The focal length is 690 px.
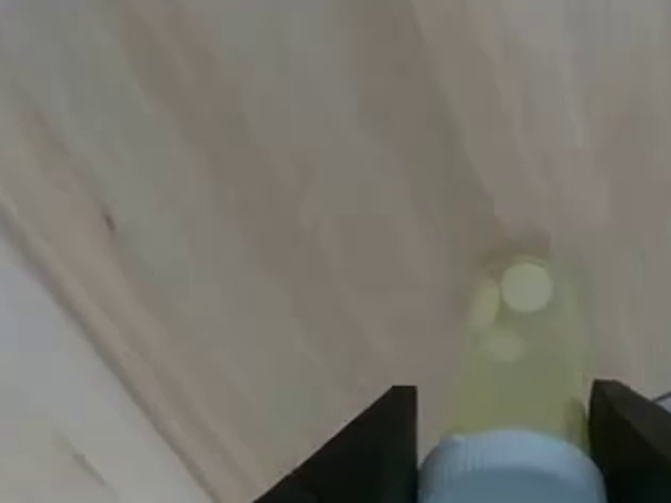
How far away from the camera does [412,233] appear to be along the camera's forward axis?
0.449 feet

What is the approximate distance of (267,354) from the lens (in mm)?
203

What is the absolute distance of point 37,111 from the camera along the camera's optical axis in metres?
0.168

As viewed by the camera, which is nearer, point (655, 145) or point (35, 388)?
point (655, 145)

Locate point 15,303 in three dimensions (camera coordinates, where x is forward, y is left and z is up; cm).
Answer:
(19.0, 8.2, -1.4)

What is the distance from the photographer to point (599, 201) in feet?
0.446

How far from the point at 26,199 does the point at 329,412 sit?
0.102 metres

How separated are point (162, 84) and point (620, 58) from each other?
3.97 inches

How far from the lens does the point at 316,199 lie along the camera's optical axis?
13.3 cm

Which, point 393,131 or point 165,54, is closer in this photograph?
point 393,131

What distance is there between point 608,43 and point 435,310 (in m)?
0.063

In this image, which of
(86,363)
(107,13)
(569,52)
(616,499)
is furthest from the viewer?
(86,363)

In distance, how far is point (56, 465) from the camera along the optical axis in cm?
21.7

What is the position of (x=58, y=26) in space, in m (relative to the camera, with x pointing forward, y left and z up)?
(0.159, 0.058, 0.048)

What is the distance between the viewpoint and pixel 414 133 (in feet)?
0.416

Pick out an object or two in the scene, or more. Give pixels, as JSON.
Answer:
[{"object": "yellow-green bottle", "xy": [516, 335]}]

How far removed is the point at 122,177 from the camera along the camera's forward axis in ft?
0.577

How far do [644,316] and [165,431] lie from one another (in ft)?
0.470
